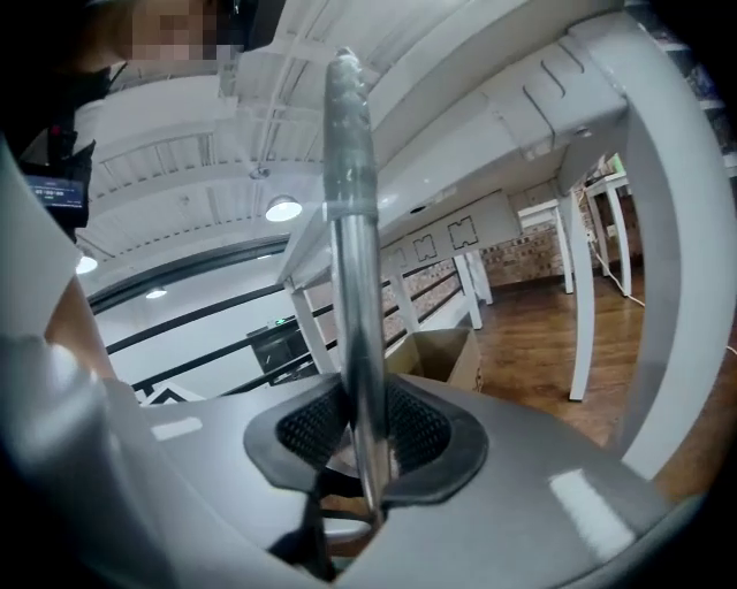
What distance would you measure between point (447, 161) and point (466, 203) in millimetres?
342

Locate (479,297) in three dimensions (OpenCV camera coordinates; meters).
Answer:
(1.089, 0.053, 1.568)

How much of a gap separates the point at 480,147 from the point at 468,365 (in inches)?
24.75

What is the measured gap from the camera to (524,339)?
79.2 cm

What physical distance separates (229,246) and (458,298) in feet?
5.894

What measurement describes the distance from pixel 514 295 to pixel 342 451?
180.8 cm

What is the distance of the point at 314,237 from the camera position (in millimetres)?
257

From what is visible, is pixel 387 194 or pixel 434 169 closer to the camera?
pixel 434 169

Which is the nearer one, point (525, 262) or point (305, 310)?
point (305, 310)

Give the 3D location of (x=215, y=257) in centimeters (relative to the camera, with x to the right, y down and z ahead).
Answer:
(-60.5, -13.8, 55.5)

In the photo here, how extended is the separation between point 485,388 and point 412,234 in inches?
28.67

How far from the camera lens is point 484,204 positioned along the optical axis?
34.7 centimetres

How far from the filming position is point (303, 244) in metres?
0.271

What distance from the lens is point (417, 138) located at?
9.9cm

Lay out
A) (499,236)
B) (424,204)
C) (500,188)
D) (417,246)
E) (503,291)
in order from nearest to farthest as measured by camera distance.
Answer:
(424,204)
(500,188)
(499,236)
(417,246)
(503,291)

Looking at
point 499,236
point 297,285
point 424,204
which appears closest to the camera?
point 424,204

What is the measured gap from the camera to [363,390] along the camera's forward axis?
3.10 inches

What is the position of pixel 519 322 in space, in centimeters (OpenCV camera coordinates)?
(101.9, 20.8, 96.5)

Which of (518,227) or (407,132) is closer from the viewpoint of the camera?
(407,132)

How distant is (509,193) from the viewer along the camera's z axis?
0.335 metres

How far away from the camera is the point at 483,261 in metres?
1.654

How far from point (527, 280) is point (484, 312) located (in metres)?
0.610

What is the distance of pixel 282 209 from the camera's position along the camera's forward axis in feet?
6.716
